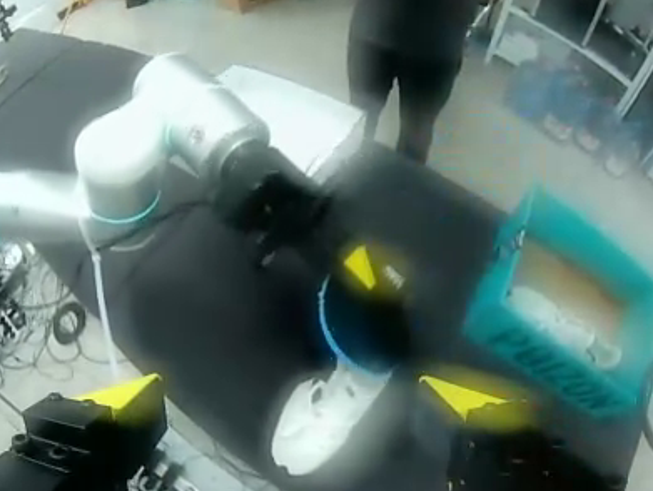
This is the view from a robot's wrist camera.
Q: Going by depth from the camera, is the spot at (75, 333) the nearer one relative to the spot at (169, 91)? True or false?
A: false
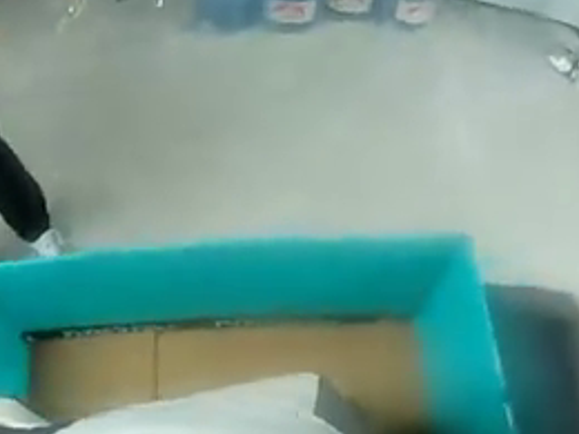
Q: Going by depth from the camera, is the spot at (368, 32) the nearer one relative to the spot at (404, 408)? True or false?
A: false
